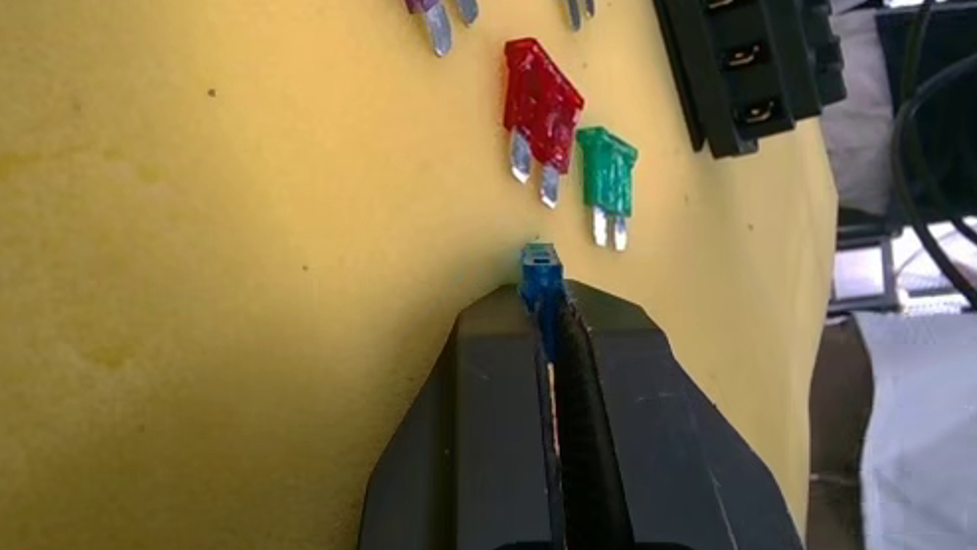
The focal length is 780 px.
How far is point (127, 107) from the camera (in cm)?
6.4
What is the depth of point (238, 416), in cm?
6.8
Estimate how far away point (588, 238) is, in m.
0.140
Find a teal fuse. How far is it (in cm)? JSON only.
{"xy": [608, 155], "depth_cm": 14.3}
